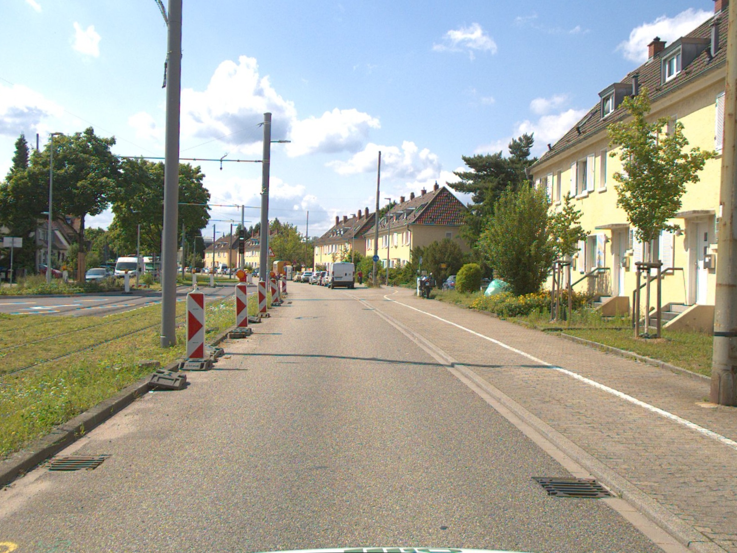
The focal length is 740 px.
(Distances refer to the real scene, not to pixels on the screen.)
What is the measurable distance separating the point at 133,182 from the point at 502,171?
127ft

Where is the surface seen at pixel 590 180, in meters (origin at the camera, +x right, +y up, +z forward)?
(8.41, 3.47, 28.23)

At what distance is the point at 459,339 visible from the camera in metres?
16.8

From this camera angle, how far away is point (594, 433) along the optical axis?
7.24 metres

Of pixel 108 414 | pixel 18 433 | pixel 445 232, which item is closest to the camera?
pixel 18 433

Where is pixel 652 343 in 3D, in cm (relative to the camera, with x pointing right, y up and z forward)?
(566, -127, 1488)

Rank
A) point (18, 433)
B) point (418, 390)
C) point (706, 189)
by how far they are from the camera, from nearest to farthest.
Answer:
point (18, 433) → point (418, 390) → point (706, 189)

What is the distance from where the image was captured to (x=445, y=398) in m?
9.15

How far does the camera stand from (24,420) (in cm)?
716

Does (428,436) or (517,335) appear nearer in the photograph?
(428,436)

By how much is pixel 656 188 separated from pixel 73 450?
12.7 metres

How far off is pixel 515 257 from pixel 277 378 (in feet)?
57.7

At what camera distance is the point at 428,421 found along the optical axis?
25.3 feet

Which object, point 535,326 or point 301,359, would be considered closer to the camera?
point 301,359

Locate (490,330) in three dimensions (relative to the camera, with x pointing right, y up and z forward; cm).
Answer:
(317, -133, 1941)

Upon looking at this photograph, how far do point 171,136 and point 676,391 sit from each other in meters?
10.2

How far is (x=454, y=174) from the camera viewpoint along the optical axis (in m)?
76.5

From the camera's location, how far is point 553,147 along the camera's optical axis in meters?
35.1

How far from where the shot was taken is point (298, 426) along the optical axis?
728cm

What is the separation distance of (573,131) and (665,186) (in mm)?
19138

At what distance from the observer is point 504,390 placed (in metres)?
9.72

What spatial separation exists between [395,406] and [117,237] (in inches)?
2892

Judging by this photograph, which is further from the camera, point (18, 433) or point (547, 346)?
point (547, 346)
